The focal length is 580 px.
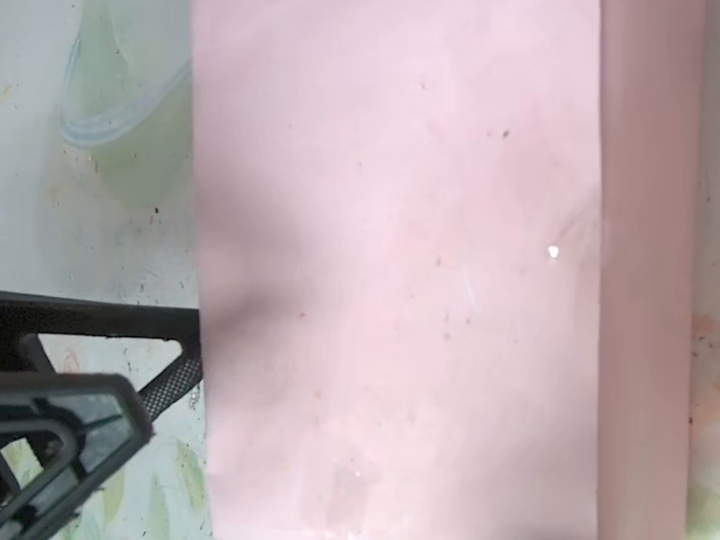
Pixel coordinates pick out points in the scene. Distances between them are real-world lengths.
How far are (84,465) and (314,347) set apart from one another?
0.175 feet

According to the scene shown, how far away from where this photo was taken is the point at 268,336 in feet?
0.551

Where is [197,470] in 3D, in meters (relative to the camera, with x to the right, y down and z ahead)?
(-0.092, 0.113, 0.364)

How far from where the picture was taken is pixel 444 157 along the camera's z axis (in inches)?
5.04

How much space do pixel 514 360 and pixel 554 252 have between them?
0.022 m

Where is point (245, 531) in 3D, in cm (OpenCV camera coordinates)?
(-3.1, 7.0, 16.8)

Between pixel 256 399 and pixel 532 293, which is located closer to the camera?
pixel 532 293

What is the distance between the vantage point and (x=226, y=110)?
18.6 cm

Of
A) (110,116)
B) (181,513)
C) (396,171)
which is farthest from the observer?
(110,116)

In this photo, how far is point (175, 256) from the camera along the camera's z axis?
38.9 centimetres

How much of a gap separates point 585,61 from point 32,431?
129 mm

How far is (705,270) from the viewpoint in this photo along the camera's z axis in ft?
0.495

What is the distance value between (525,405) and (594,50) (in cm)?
6.5

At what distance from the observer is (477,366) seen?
0.119 m

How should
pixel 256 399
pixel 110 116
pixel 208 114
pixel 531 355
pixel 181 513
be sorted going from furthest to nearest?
pixel 110 116 → pixel 181 513 → pixel 208 114 → pixel 256 399 → pixel 531 355

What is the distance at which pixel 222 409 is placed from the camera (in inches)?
7.16

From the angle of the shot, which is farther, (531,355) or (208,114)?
(208,114)

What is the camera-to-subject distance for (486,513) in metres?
0.114

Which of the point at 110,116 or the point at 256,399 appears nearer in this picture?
the point at 256,399

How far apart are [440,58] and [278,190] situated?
5.8cm

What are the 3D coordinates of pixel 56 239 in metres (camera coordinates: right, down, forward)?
(-0.226, -0.017, 0.531)

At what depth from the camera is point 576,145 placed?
0.107m

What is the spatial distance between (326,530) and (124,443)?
0.049 meters
